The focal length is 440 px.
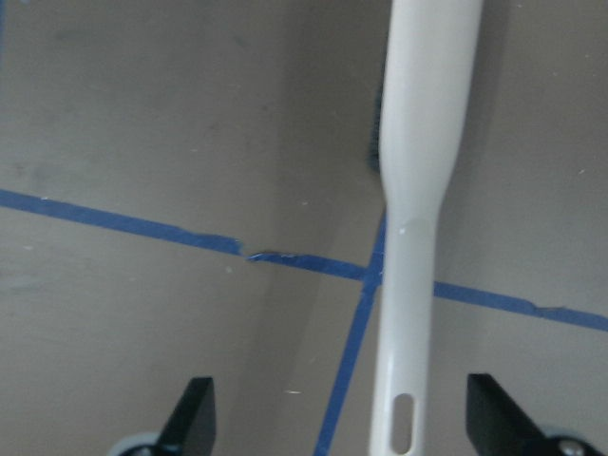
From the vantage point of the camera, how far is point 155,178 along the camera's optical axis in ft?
0.83

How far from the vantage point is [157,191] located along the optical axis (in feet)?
0.84

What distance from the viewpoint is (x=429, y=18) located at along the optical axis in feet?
0.62

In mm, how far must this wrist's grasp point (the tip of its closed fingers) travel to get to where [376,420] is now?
64

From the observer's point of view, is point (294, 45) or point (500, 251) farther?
point (500, 251)

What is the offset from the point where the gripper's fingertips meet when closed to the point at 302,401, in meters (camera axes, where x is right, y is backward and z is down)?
(-0.016, -0.133, 0.057)

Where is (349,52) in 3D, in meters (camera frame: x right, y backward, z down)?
(0.022, -0.241, -0.095)

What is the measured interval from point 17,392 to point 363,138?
27.4 centimetres

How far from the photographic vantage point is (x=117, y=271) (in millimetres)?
267

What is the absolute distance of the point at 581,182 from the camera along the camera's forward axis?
263 mm

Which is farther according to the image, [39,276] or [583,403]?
[583,403]

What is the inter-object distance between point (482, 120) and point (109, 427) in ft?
1.01

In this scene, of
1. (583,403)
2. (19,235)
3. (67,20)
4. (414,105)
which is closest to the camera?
(414,105)

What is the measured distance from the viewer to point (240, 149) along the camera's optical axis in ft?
0.83

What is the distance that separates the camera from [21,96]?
0.24 m

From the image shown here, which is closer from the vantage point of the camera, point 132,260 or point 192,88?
point 192,88

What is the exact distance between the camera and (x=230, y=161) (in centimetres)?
25.4

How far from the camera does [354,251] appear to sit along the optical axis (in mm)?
269

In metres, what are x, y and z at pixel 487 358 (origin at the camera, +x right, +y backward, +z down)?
(0.118, -0.290, 0.088)

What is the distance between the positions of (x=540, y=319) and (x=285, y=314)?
0.17 meters

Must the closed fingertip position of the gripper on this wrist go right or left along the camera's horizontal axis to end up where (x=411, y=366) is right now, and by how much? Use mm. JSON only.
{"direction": "right", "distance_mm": 37}

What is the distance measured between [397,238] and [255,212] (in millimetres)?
92

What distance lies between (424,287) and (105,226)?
18.5cm

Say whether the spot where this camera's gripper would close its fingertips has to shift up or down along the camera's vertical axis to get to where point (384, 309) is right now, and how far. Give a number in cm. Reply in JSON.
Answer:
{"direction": "up", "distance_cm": 2.0}

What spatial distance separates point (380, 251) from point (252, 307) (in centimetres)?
8.7

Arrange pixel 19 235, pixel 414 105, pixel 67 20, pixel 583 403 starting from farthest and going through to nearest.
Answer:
pixel 583 403 > pixel 19 235 > pixel 67 20 > pixel 414 105

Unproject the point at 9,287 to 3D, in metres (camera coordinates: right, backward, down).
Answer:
(-0.184, -0.267, 0.038)
